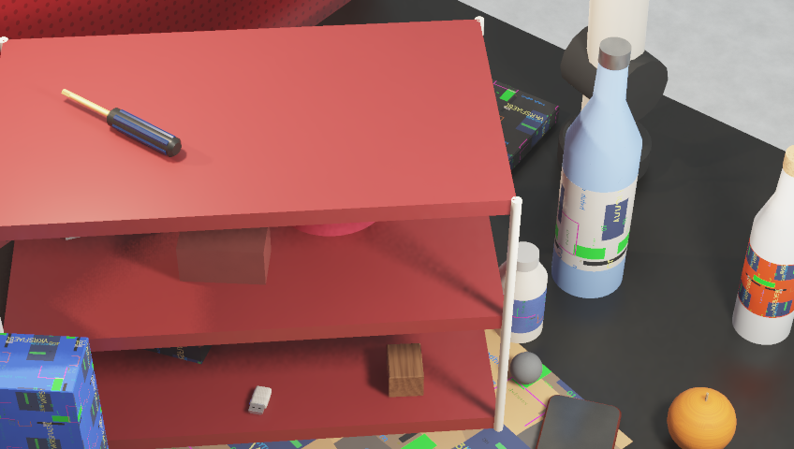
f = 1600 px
**How far does the bottle @ (526, 294) lie from the point of view of this shot? Give it in feet. Tell me briefly.**
About 5.2ft.

**What distance separates the surface at (34, 249) from the camera? Give it in feet. Tell me briefly.**
Estimated at 4.9ft.

**I want to know how far the block @ (404, 369) is from the camera. Give it in feet. Tell me briefly.**
5.1ft, roughly.

**Please report the distance between the lens and the plug @ (259, 399). Give it in feet. Tell me briefly.**
Close to 5.1ft.

**In this picture, how far from the camera is the surface at (162, 195)? Give it in feet. Tell me briefly.**
Around 4.4ft.

**Tell me the distance from the viewpoint to the surface at (475, 304). Give it in feet. Tell me briefly.**
About 4.8ft.

